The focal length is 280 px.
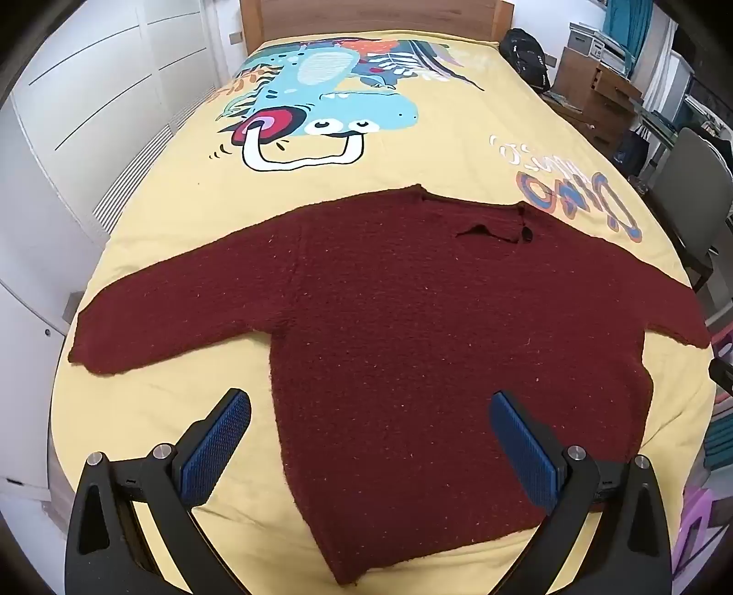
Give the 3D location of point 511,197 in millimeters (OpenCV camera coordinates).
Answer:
(240, -188, 402)

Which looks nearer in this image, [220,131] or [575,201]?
[575,201]

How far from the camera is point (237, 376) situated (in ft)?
0.912

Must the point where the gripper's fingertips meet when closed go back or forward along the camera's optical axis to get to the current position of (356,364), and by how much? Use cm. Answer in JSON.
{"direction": "forward", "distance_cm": 14.7}

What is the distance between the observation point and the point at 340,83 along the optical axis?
685 mm

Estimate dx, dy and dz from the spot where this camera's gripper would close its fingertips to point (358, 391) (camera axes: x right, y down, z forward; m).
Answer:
(-0.009, 0.044, 0.137)

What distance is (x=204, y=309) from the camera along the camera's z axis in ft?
0.999

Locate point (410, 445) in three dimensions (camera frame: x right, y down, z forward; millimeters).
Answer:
(41, 129, 245)

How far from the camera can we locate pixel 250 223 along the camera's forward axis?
377 mm

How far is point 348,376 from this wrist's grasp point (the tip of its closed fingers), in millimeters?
147

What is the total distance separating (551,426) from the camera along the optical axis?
0.783 feet

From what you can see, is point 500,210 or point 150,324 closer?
point 150,324

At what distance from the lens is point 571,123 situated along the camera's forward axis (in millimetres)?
1120

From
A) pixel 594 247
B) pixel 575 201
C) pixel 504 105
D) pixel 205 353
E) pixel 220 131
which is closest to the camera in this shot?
pixel 205 353

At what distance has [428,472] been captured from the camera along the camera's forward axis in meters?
0.232

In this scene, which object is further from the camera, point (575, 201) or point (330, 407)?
point (575, 201)

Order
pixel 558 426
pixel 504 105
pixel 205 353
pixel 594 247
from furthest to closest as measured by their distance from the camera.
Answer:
pixel 504 105, pixel 594 247, pixel 205 353, pixel 558 426

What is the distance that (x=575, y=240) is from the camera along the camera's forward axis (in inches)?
13.82

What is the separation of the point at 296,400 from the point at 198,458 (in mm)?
203

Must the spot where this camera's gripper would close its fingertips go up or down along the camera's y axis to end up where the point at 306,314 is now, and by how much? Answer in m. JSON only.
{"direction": "up", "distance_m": 0.030}

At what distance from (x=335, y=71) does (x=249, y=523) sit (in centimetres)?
123.9

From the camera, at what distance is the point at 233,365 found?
0.931 feet

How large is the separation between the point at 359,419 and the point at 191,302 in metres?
0.251

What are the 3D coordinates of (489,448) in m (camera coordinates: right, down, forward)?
(0.119, 0.136, 0.236)

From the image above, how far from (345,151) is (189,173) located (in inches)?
13.45

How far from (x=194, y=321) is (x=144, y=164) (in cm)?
105.5

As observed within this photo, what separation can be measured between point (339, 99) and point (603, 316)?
2.531ft
